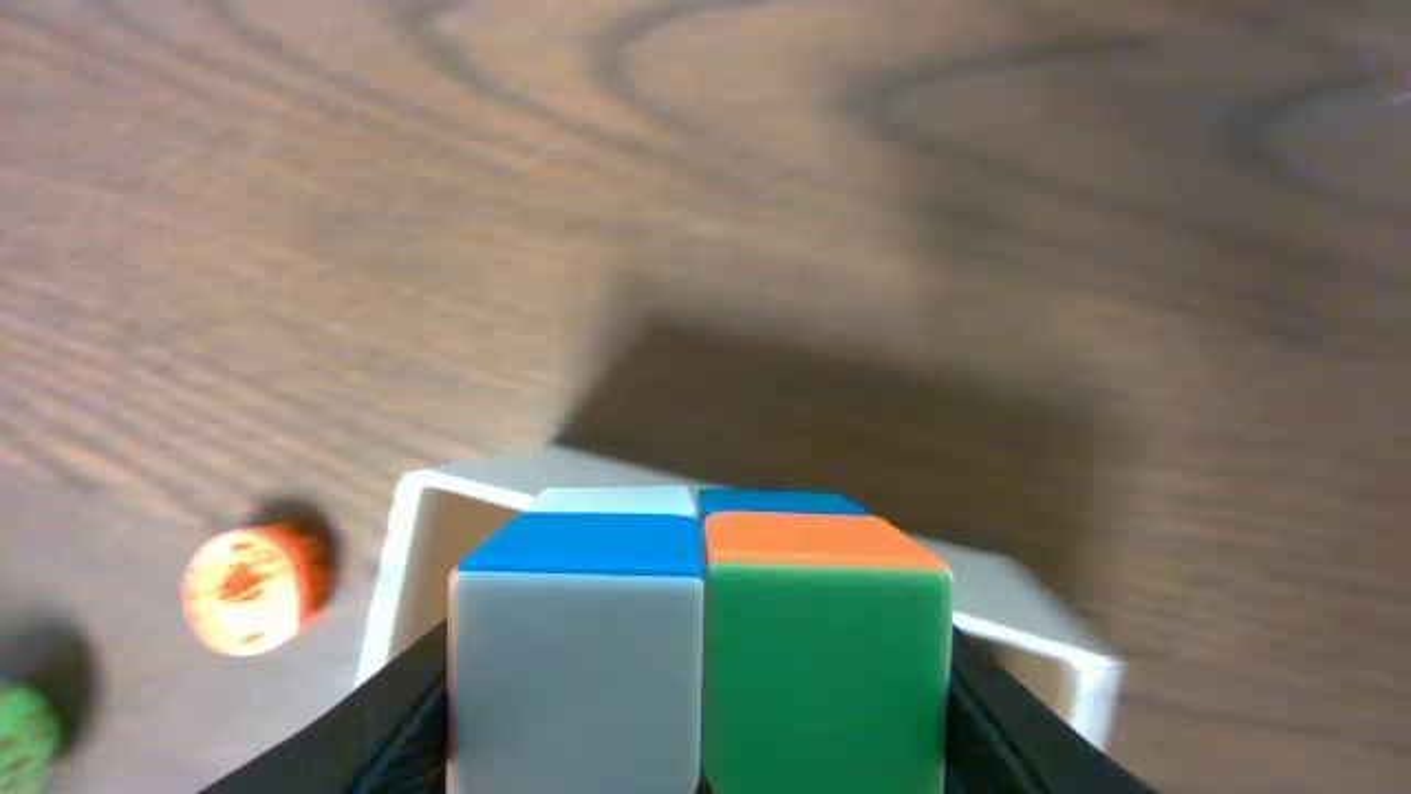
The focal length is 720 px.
what is distance of the orange toy at (256, 576) to the camera
A: 51 centimeters
B: 17 centimeters
C: 89 centimeters
D: 30 centimeters
D: 30 centimeters
How broad is the orange toy at (256, 576)?
A: 3 centimeters
B: 11 centimeters
C: 2 centimeters
D: 6 centimeters
D: 6 centimeters
